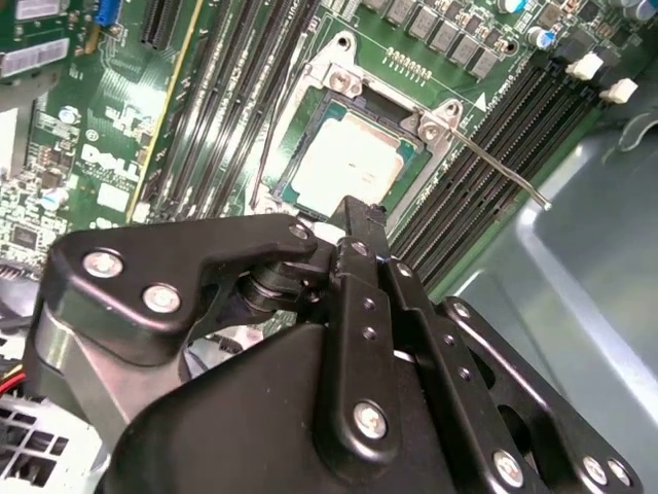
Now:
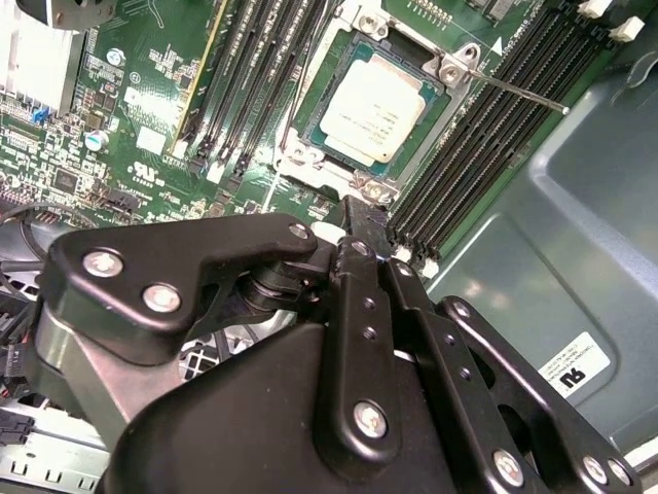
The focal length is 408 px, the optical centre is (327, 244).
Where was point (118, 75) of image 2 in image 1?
[74, 133]
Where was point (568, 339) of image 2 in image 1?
hidden
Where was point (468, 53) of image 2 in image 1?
[449, 108]
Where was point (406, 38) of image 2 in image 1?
[381, 97]
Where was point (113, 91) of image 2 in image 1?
[69, 148]
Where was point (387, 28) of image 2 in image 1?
[360, 85]
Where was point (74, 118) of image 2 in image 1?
[29, 176]
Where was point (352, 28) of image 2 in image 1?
[322, 85]
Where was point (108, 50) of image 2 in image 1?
[60, 108]
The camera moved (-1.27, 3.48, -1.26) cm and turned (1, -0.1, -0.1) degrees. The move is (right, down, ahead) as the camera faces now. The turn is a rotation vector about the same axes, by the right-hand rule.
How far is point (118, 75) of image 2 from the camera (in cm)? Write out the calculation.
Same point in image 1: (74, 133)
Lens distortion: small
With the camera's turn undone = (74, 133) rotated by (-1, 0.1, 0.1) degrees = (76, 140)
Shift in y = 140 - 75 = 65 px
Pixels from centre = 140 - 244 = -104 px
Depth = (focal length * move down - pixels from centre * move ahead) / shift = (408 * 3.48 - (-104) * (-1.26)) / 65 = (1419.84 - 131.04) / 65 = 1288.8 / 65 = 19.8 cm
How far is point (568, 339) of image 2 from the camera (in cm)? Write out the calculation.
Same point in image 1: hidden, so can't triangulate
Estimated depth ~ 16.1 cm
